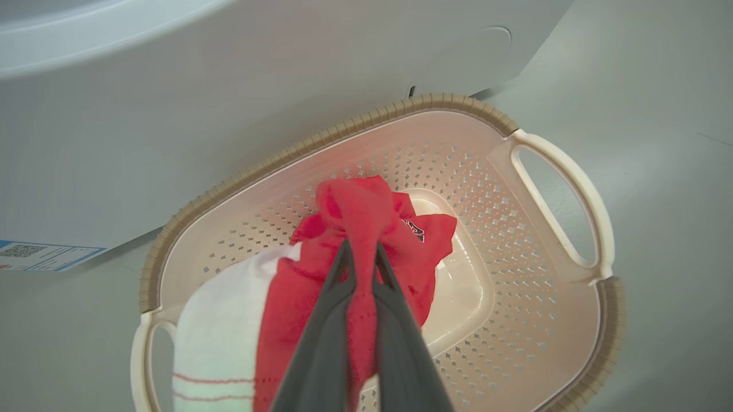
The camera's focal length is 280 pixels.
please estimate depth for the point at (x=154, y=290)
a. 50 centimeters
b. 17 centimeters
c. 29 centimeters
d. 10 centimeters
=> b
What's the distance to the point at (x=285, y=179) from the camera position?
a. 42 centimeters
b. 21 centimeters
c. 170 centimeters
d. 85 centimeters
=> b
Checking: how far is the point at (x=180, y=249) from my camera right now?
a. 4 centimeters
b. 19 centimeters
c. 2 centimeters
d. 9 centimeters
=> b
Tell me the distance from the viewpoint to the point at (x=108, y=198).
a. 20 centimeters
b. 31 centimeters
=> a
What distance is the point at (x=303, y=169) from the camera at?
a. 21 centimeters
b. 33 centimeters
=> a
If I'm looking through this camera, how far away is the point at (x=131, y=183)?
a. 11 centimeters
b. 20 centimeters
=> b
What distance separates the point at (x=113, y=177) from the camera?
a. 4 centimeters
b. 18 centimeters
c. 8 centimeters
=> b
